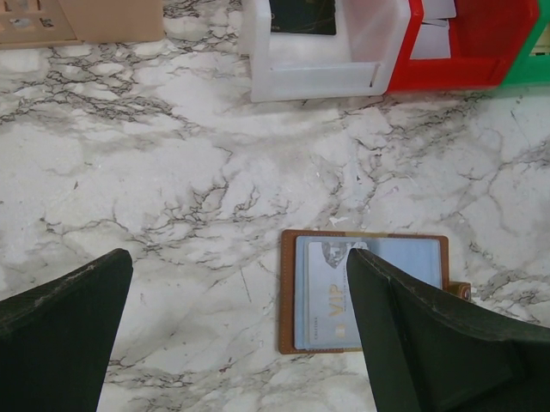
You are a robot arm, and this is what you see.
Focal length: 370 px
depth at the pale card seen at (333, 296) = 31.7 cm
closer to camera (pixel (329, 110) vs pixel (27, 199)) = pixel (27, 199)
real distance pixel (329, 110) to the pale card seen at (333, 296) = 16.8 cm
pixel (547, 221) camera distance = 39.4 cm
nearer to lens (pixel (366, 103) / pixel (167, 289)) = pixel (167, 289)
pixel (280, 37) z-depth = 34.1 cm
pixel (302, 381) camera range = 31.3 cm
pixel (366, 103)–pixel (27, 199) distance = 30.2 cm
